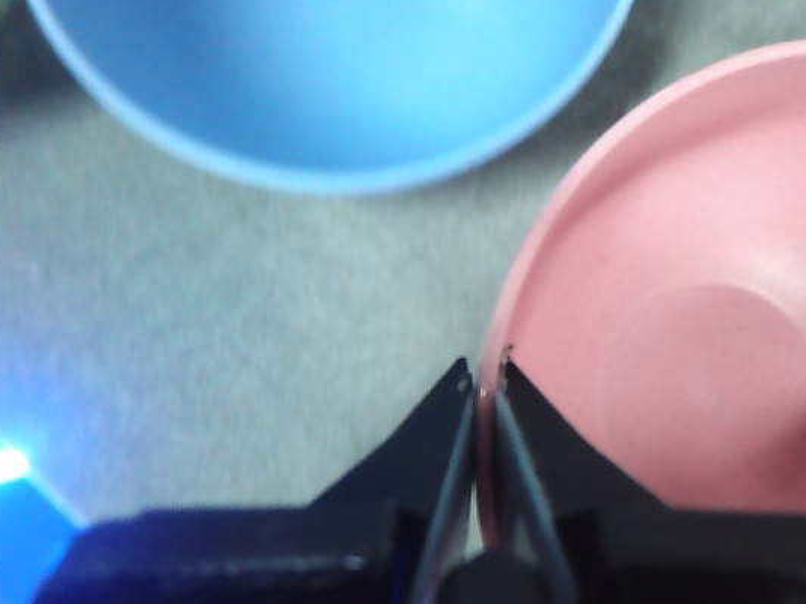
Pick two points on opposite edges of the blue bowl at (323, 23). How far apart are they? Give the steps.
Physical size ~ 12.4 cm
Opposite edges: (48, 40), (613, 40)
Size in the image = 613 - 48 = 565 px
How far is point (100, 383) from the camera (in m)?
0.21
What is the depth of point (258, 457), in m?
0.21
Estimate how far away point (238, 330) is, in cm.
21.5
